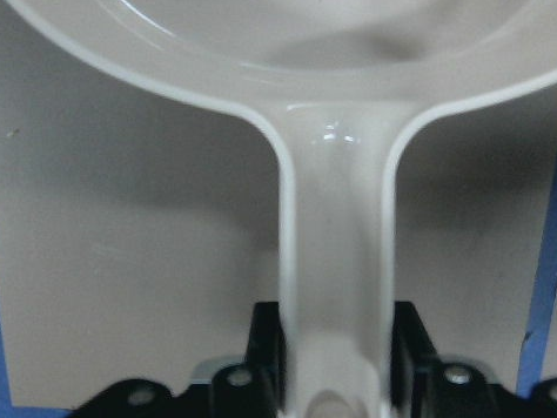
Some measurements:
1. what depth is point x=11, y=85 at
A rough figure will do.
In camera coordinates, point x=11, y=85 has a depth of 21 cm.
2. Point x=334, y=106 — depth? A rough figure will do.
The camera is separated from point x=334, y=106 by 15 cm.
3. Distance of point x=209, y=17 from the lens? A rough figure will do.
Along the camera's viewing axis, point x=209, y=17 is 19 cm out.
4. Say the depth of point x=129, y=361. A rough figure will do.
From where the picture was taken, point x=129, y=361 is about 23 cm away.
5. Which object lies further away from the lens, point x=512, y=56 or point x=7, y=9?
Between point x=512, y=56 and point x=7, y=9, the more distant from the lens is point x=7, y=9.
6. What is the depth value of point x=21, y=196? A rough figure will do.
The depth of point x=21, y=196 is 22 cm.
